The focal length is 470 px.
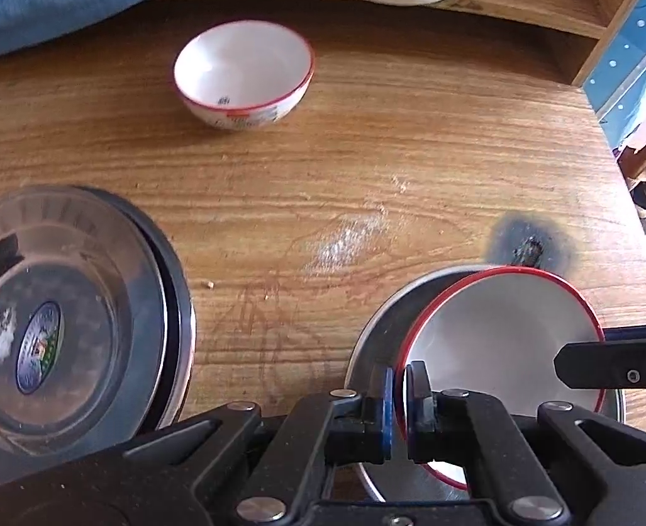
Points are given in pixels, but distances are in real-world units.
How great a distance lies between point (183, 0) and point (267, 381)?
32.9 cm

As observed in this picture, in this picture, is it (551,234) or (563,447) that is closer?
(563,447)

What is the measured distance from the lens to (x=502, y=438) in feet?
0.257

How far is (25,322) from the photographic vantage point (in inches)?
8.61

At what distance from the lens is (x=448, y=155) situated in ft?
0.974

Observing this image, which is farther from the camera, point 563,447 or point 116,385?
point 116,385

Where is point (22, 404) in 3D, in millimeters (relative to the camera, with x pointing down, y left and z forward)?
(71, 159, 201)

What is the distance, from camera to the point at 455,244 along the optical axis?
10.51 inches

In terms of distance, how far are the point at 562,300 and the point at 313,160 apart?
0.176 meters

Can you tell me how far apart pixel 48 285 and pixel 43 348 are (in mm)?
35

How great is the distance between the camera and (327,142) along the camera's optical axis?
0.965 feet

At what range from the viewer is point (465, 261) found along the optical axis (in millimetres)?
262

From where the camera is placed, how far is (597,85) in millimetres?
435

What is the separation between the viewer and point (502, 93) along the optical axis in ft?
1.083

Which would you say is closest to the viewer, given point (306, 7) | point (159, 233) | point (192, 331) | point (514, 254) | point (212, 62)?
point (192, 331)

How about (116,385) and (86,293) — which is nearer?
(116,385)

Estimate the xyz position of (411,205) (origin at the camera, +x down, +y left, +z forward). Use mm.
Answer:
(-35, -52, 277)

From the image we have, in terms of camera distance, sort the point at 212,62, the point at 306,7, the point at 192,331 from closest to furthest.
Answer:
the point at 192,331
the point at 212,62
the point at 306,7

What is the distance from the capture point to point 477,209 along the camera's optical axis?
27.9cm

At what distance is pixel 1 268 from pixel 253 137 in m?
0.176

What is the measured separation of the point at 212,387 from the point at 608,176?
0.307m

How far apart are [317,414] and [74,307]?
18.5 centimetres

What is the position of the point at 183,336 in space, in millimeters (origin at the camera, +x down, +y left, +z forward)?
(32, 63, 203)
